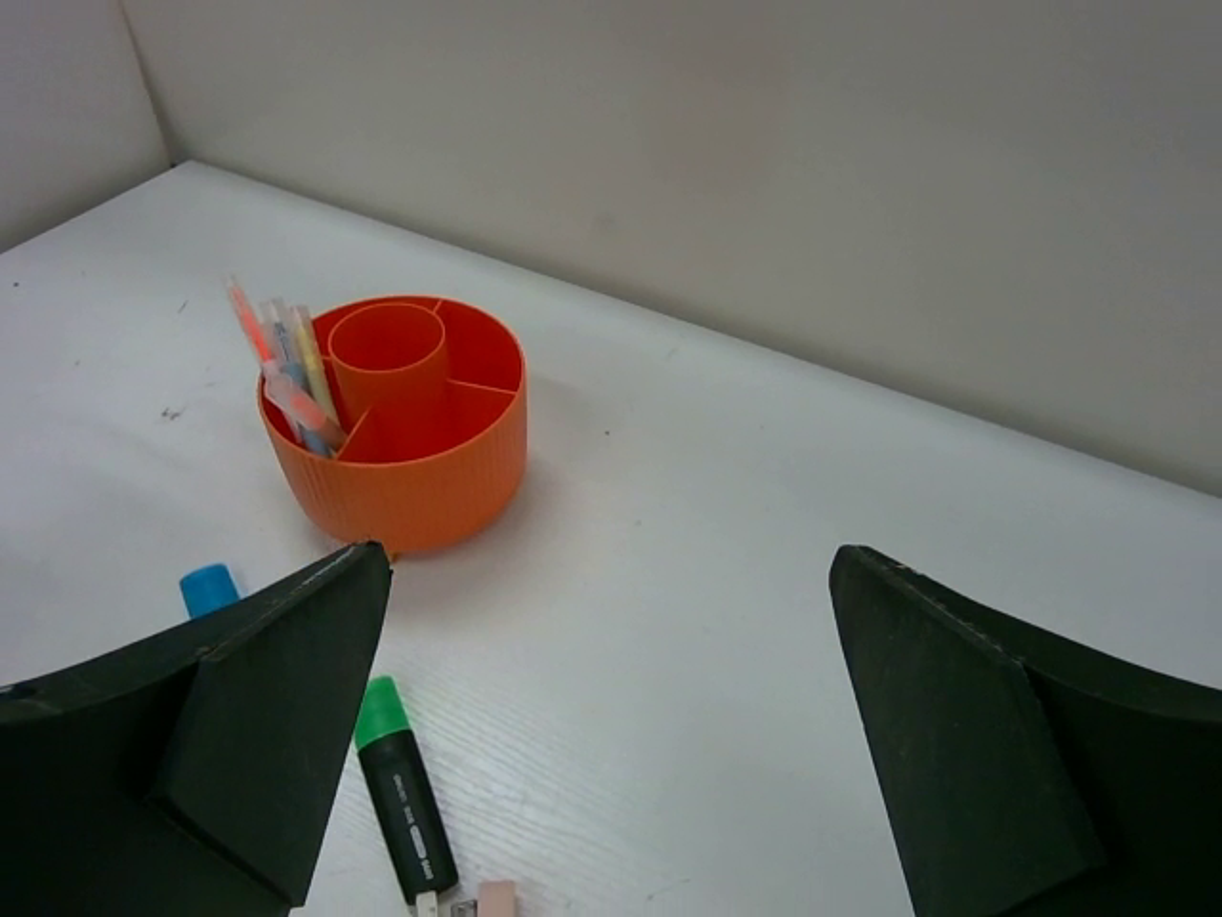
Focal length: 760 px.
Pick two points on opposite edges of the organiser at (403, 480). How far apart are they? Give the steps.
Real span ≈ 14.6 cm
Edge pixels: (372, 299), (430, 551)
Apparent span = √((430 - 372)² + (551 - 299)²) = 259 px
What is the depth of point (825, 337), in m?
0.59
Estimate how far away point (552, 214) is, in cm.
63.5
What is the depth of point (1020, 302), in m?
0.51
